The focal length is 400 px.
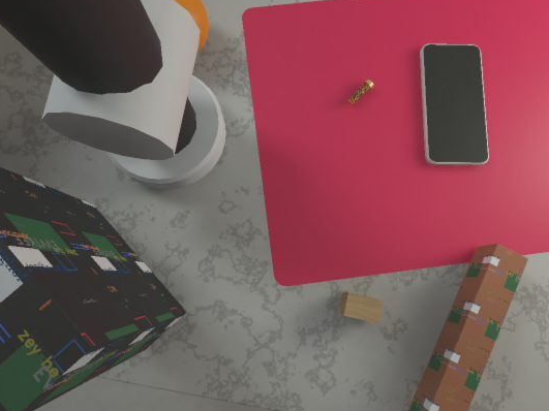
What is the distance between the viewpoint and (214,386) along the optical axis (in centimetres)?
41.7

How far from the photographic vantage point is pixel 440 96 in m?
0.467

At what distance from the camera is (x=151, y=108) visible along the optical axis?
300 mm

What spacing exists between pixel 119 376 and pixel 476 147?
47.2 cm

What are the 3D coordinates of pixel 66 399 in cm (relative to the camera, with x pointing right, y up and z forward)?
(-63.0, -58.8, 119.9)

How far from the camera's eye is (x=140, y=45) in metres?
0.267

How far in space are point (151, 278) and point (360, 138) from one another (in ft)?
0.926

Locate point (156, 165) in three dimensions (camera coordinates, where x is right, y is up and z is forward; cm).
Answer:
(-12.5, 4.2, 42.6)

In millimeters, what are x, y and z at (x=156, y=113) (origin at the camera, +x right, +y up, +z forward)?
(-89, 70, 304)

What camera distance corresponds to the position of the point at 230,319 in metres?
0.430

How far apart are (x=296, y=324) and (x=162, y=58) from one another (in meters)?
0.292

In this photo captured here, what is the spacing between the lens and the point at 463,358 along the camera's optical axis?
380 millimetres

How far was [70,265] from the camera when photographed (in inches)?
10.59

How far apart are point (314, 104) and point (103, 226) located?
273mm

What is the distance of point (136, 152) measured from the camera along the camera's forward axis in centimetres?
35.6

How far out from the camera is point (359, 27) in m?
0.493

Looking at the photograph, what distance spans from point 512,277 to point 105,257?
0.391 m

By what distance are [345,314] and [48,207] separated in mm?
286
